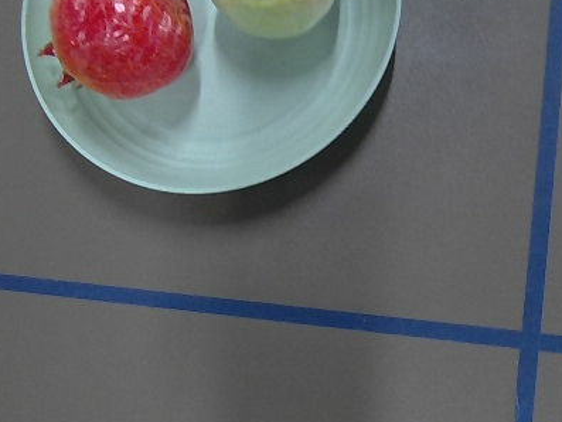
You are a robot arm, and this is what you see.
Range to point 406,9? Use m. I'd estimate 0.40 metres.
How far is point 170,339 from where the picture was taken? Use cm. 40 centimetres, roughly.
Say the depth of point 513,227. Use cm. Point 513,227 sits about 38 centimetres away.
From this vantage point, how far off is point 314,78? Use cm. It's roughly 40 centimetres from the lens.
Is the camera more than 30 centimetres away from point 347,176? yes
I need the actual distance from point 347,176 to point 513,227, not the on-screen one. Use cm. Approximately 10 centimetres.
